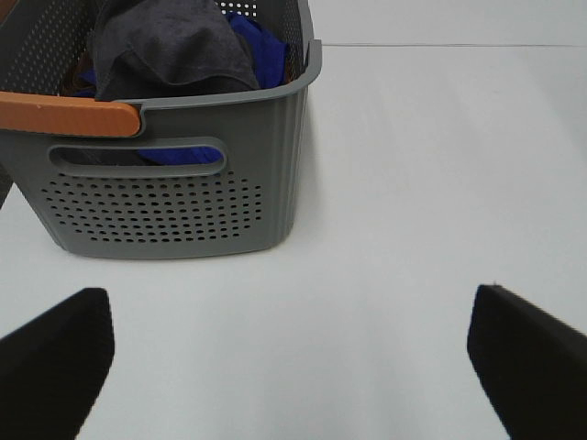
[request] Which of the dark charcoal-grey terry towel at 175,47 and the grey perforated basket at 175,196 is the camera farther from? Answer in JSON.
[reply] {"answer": "dark charcoal-grey terry towel"}
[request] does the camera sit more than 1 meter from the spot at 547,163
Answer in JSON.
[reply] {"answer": false}
